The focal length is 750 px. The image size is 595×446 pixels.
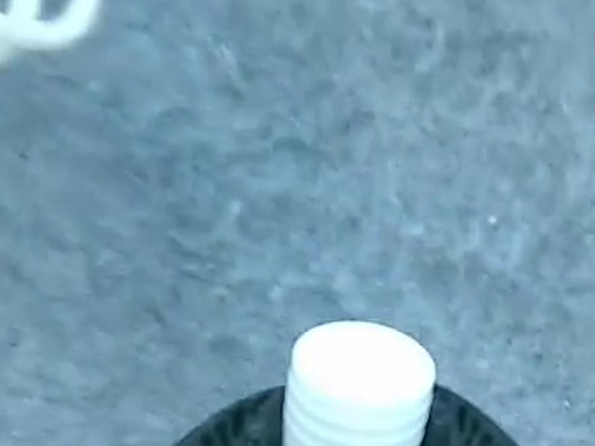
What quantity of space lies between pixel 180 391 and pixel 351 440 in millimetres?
118

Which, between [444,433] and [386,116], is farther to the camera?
[386,116]

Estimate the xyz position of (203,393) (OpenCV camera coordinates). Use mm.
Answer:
(-26, 48, 215)

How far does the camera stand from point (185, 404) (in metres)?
0.217

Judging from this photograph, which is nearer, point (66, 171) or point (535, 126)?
point (535, 126)

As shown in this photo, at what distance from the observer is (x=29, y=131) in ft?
0.769

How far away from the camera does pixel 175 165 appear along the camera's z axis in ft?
0.717

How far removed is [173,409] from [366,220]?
78 mm

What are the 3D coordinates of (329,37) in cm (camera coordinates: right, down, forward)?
(0.9, -4.9, 20.3)

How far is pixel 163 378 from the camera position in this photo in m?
0.219

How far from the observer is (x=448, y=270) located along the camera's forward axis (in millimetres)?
191

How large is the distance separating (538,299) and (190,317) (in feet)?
0.317

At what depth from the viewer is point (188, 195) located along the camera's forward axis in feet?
0.712

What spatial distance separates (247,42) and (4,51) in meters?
0.076

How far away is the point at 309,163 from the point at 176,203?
41 mm

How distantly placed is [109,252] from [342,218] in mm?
71

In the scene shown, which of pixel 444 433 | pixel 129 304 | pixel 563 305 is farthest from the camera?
pixel 129 304

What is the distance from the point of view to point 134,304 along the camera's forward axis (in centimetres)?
22.3

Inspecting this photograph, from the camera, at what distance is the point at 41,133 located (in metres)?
0.233

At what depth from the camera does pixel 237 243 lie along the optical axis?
0.212 m

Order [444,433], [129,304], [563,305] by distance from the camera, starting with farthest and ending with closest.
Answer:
1. [129,304]
2. [563,305]
3. [444,433]

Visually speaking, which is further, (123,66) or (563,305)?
(123,66)

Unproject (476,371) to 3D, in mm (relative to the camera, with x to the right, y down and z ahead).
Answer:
(46, 38, 188)
